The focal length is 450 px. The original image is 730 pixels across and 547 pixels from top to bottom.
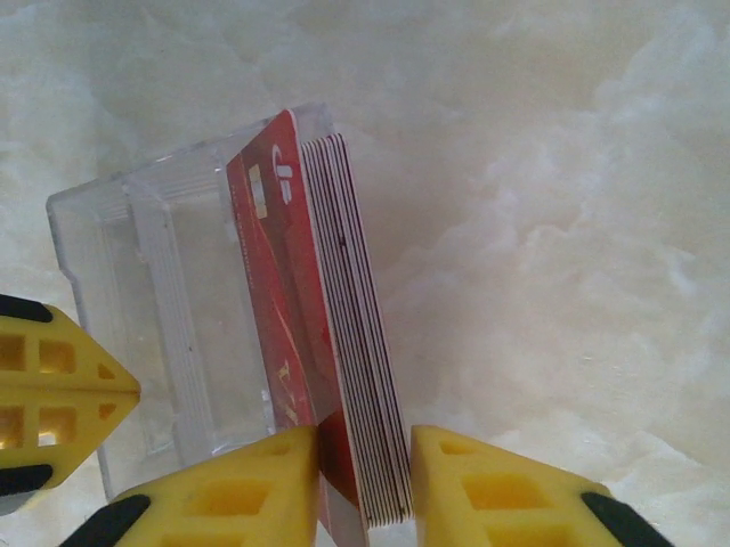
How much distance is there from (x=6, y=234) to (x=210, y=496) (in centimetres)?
19.5

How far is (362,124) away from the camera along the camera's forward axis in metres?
0.171

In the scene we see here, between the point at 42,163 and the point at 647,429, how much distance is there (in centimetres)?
26.6

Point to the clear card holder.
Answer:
[148,285]

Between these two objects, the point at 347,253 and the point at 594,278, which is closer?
the point at 347,253

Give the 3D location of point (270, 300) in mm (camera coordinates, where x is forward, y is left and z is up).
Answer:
(112, 24, -5)

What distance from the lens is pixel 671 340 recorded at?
157mm

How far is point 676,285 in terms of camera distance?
0.511 ft

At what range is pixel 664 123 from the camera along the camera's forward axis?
154 millimetres

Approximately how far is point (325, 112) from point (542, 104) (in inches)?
3.13

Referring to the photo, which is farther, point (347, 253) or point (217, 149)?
point (217, 149)

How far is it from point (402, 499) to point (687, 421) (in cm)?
12.4

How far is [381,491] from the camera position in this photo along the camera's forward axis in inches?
3.70

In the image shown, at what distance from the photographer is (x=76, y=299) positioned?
19.4 cm

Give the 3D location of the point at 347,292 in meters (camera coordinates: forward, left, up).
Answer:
(0.094, 0.004, -0.003)

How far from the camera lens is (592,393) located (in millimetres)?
162

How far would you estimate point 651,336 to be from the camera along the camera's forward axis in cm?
15.8

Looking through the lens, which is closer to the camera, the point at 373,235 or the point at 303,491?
the point at 303,491
